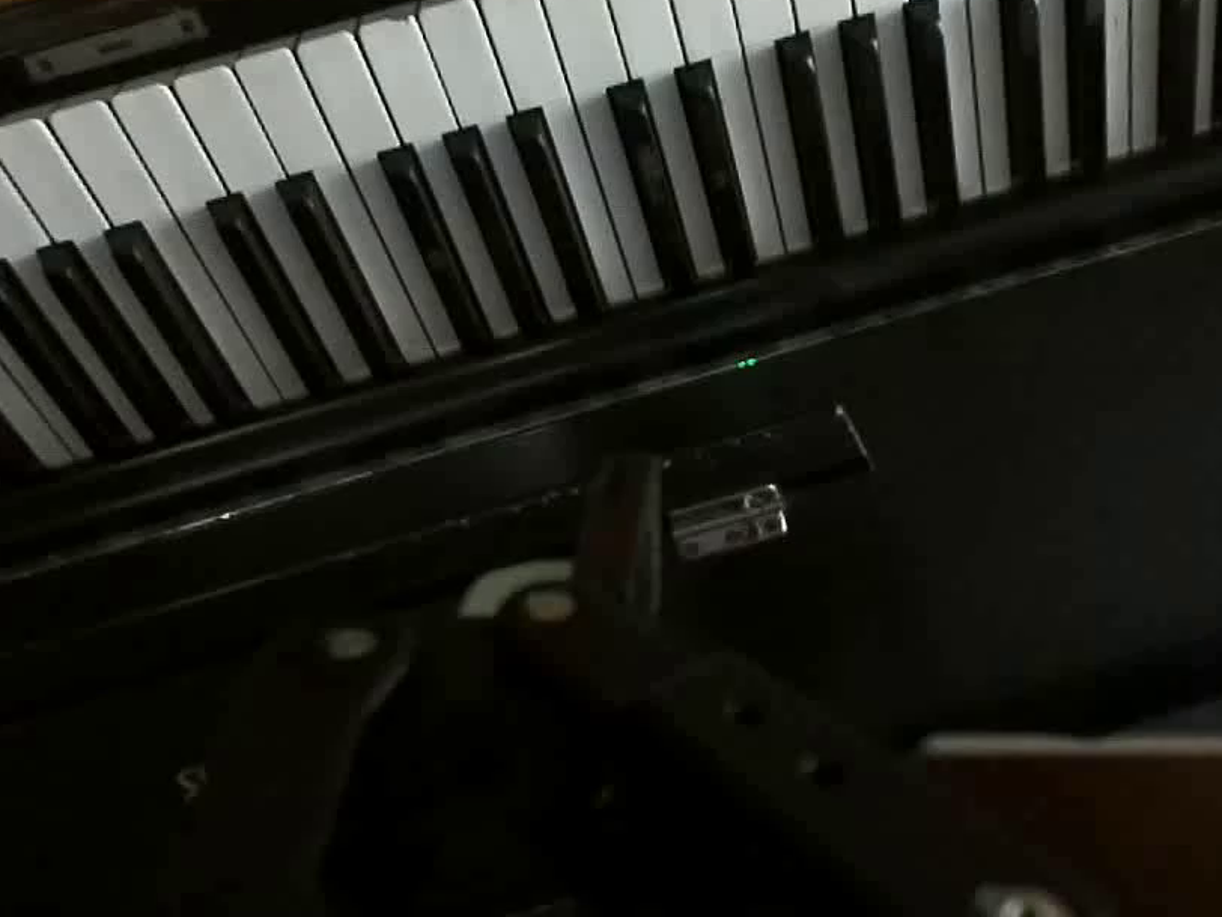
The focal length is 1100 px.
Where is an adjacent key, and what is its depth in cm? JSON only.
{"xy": [697, 86], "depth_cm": 44.6}
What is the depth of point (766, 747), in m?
0.088
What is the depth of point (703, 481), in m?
0.421
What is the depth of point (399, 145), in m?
0.439
